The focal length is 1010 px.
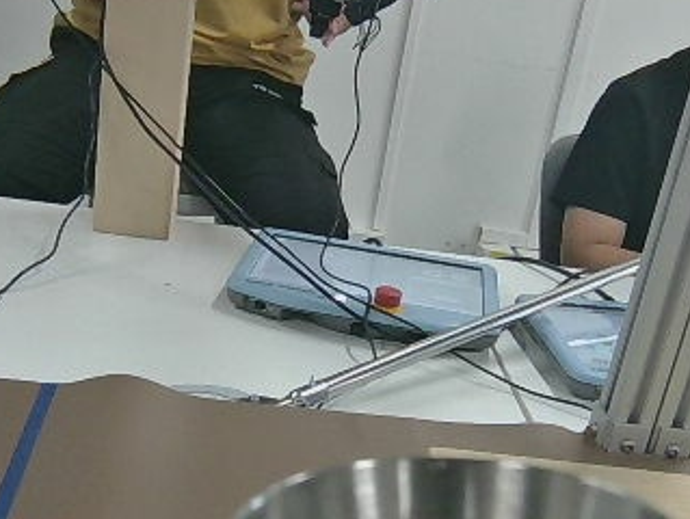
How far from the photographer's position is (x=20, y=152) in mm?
1396

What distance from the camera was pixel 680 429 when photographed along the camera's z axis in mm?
665

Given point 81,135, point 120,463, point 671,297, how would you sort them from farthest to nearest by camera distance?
point 81,135 > point 671,297 > point 120,463

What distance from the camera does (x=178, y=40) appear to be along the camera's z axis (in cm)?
117.7

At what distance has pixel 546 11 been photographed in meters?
2.525

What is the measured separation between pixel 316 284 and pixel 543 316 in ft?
0.844

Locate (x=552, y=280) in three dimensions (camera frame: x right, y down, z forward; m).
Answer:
(0.271, 0.027, 1.309)

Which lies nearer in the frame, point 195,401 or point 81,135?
point 195,401

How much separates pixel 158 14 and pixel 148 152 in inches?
6.33

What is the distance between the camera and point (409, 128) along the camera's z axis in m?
2.585

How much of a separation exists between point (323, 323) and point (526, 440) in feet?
1.417

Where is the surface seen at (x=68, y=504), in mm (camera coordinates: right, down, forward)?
(-147, 130, 528)

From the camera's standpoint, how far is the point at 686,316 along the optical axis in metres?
0.639

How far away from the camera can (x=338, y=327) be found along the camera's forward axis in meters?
1.060

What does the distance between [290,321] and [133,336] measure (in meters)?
0.176

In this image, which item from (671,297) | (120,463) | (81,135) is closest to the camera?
(120,463)

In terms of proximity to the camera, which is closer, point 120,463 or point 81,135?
point 120,463

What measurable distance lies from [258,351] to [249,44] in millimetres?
772

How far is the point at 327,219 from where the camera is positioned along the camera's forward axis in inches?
56.79

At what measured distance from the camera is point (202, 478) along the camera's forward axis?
570mm

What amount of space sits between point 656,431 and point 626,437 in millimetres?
21

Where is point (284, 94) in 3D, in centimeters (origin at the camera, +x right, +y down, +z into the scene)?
(-9.9, -27.1, 167.2)

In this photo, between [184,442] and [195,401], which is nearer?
[184,442]
